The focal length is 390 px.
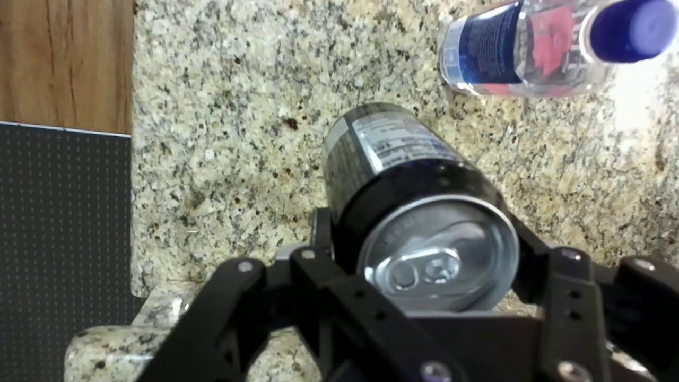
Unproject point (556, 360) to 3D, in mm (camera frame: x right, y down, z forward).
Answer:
(40, 31, 72)

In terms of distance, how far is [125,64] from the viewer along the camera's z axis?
3.429ft

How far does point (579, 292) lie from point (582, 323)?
0.014 meters

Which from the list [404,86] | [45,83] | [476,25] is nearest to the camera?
[476,25]

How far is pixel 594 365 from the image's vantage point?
7.0 centimetres

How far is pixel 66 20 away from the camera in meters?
1.000

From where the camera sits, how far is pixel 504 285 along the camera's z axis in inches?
5.42

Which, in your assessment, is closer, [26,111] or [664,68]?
[664,68]

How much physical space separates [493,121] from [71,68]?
1.116m

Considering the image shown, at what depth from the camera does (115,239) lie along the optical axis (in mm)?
1162

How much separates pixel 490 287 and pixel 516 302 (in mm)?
305

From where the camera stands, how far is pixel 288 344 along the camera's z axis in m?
0.279

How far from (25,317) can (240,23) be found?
1.349m

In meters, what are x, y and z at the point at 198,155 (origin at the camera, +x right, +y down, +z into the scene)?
(-0.124, -0.031, 0.336)

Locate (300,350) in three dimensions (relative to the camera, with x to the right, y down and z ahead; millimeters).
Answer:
(-30, 114, 277)

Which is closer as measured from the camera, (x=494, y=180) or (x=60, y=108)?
(x=494, y=180)

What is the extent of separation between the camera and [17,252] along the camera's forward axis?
44.66 inches

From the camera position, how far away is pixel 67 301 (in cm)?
119.3

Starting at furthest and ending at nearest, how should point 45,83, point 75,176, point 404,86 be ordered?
1. point 75,176
2. point 45,83
3. point 404,86

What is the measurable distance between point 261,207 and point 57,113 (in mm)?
1012

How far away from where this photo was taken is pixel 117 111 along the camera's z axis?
107.2cm

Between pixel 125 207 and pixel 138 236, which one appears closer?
pixel 138 236

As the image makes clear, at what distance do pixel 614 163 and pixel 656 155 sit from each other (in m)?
0.048
